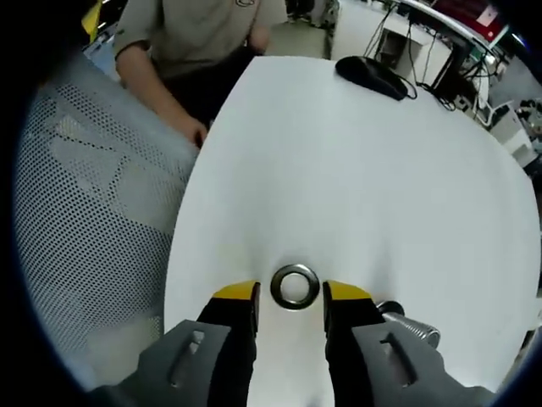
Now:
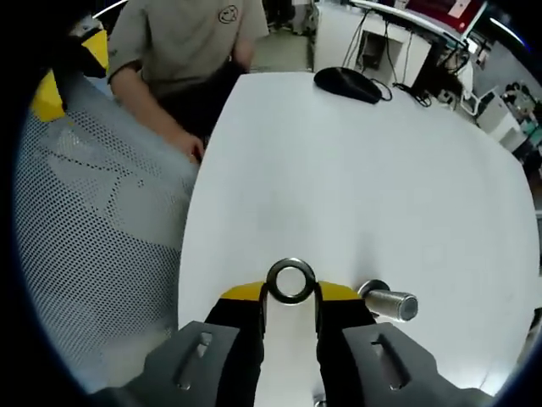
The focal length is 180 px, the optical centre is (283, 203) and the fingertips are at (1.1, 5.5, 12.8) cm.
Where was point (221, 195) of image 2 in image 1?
[220, 186]
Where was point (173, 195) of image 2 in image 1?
[168, 180]
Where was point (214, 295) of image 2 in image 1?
[206, 294]
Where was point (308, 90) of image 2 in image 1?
[328, 78]
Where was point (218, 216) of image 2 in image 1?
[215, 209]
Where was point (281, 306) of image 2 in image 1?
[283, 311]
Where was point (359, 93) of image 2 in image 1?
[384, 87]
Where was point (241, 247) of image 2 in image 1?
[239, 245]
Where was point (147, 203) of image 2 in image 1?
[139, 187]
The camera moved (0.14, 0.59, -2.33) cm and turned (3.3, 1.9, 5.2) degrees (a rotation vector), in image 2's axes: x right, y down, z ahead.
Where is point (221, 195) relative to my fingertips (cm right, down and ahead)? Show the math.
Match in image 1: (220, 186)
Lens distortion: small
Without the rotation = (220, 186) rotated by (-3.3, -1.9, -5.2) degrees = (213, 202)
Parallax in x = 213 - 221 = -8 px, too small to triangulate
Depth ~ 18.3 cm
Right of the camera ~ -6.6 cm
Down from the camera ~ -0.9 cm
From the fingertips = (right, down, depth) - fingertips = (-6.6, -0.9, 18.3) - (1.1, 5.5, 12.8) = (-7.7, -6.4, 5.5) cm
Would the fingertips close on that exact spot? no
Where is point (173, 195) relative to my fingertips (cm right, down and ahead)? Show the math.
Match in image 1: (168, 180)
Lens distortion: too large to triangulate
Depth ~ 17.7 cm
Right of the camera ~ -12.6 cm
Down from the camera ~ -1.0 cm
From the fingertips = (right, down, depth) - fingertips = (-12.6, -1.0, 17.7) - (1.1, 5.5, 12.8) = (-13.7, -6.5, 4.9) cm
Would the fingertips close on that exact spot? no
